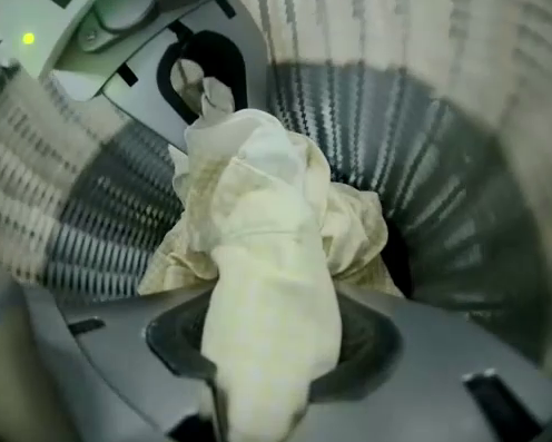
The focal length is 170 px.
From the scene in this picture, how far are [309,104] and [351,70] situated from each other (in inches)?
2.68

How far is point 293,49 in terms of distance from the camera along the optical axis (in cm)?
12.1

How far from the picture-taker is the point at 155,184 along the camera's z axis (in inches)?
7.27

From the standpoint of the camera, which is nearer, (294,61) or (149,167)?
(294,61)

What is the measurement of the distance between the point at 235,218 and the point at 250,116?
0.064m

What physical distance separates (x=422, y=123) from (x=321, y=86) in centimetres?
11.0

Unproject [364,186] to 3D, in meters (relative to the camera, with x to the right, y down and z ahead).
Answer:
(0.117, -0.043, 0.202)

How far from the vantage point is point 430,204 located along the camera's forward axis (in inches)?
4.46

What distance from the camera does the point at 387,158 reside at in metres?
0.141

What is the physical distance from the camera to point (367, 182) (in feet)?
0.630

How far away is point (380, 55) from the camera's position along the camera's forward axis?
0.075 m

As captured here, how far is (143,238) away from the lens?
0.186m

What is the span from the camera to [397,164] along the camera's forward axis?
0.132 m

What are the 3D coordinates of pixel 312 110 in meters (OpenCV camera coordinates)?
(0.044, -0.133, 0.174)

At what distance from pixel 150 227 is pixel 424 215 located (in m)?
0.310

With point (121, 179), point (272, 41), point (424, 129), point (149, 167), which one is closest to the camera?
point (424, 129)

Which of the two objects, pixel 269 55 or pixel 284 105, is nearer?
pixel 269 55

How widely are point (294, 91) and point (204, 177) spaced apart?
0.515ft

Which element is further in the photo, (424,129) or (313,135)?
(313,135)

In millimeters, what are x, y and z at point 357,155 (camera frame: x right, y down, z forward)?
(99, -77, 179)

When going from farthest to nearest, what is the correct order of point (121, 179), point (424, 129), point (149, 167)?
1. point (149, 167)
2. point (121, 179)
3. point (424, 129)

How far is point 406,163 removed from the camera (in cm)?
12.1
